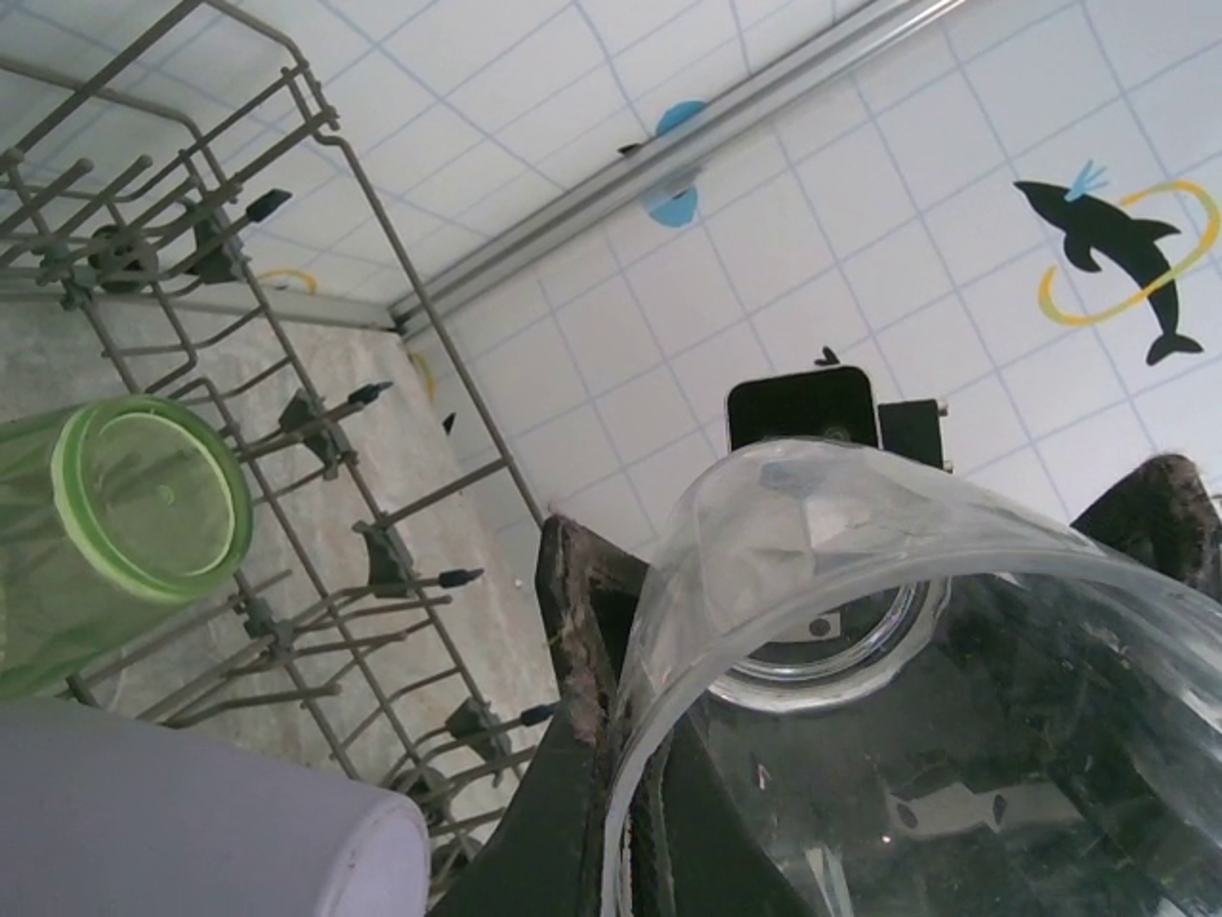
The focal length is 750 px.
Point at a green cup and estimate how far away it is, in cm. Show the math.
Location: (125, 495)
Endpoints: (126, 398), (126, 640)
Size in the image = 640 - 398 = 242 px
Real size ≈ 7.0 cm
Depth = focal length · real size / size in the image = 750 · 7.0 / 242 = 21.7 cm
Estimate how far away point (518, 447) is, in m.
0.734
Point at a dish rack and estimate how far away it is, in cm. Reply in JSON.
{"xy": [155, 209], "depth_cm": 36.6}
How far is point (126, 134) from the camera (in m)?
0.354
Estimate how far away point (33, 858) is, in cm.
17.6
